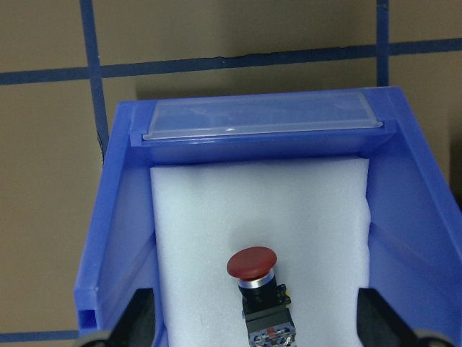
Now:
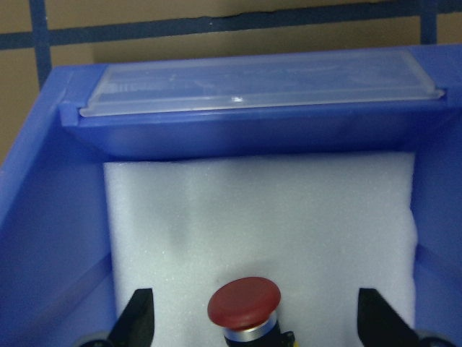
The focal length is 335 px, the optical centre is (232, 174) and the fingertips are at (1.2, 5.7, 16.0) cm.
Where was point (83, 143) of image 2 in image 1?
[140, 155]
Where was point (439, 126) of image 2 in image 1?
[383, 143]
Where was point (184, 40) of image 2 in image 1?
[204, 74]
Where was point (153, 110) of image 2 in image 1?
[192, 135]
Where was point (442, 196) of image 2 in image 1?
[388, 189]
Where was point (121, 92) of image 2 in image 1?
[169, 123]
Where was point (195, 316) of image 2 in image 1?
[217, 274]
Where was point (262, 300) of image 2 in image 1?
[264, 261]
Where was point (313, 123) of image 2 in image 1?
[298, 142]
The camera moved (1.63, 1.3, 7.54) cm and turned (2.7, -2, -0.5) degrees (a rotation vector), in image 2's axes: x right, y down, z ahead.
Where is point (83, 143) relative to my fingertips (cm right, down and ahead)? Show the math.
Same point in image 1: (140, 155)
Lens distortion: small
Without the rotation = (140, 155) rotated by (-2.7, 2, 0.5) degrees = (153, 170)
Disparity in x = 153 − 83 = 70 px
Pixels from centre = 153 − 232 = -79 px
Depth = (focal length × move right − pixels from centre × move ahead) / disparity = (335 × 1.63 − (-79) × 7.54) / 70 = (546.05 − (-595.66)) / 70 = 1141.71 / 70 = 16.3 cm
Right of the camera = (x − centre x) × depth / focal length = (83 − 232) × 16.3 / 335 = -7.2 cm
Down from the camera = (y − centre y) × depth / focal length = (143 − 174) × 16.3 / 335 = -1.5 cm
From the fingertips = (right, down, depth) − fingertips = (-7.2, -1.5, 16.3) − (1.2, 5.7, 16.0) = (-8.4, -7.2, 0.3) cm
Between the fingers? no
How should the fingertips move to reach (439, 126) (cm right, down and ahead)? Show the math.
Same point in image 1: (383, 143)
Lens distortion: small
Without the rotation = (383, 143) rotated by (-2.7, 2, 0.5) degrees = (397, 160)
Disparity in x = 397 − 439 = -42 px
Pixels from centre = 397 − 232 = 165 px
Depth = (focal length × move right − pixels from centre × move ahead) / disparity = (335 × 1.63 − 165 × 7.54) / (-42) = (546.05 − 1244.1) / (-42) = -698.05 / (-42) = 16.6 cm
Right of the camera = (x − centre x) × depth / focal length = (439 − 232) × 16.6 / 335 = 10.3 cm
Down from the camera = (y − centre y) × depth / focal length = (126 − 174) × 16.6 / 335 = -2.4 cm
From the fingertips = (right, down, depth) − fingertips = (10.3, -2.4, 16.6) − (1.2, 5.7, 16.0) = (9.1, -8.1, 0.6) cm
Between the fingers? no
